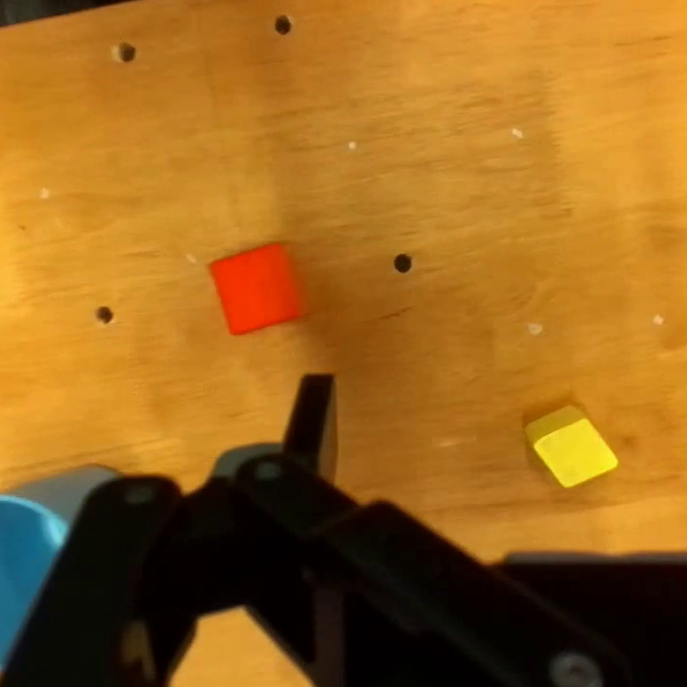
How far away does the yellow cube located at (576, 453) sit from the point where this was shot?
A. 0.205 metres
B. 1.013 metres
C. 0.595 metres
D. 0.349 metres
D. 0.349 metres
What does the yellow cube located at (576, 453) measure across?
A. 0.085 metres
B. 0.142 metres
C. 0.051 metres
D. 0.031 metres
D. 0.031 metres
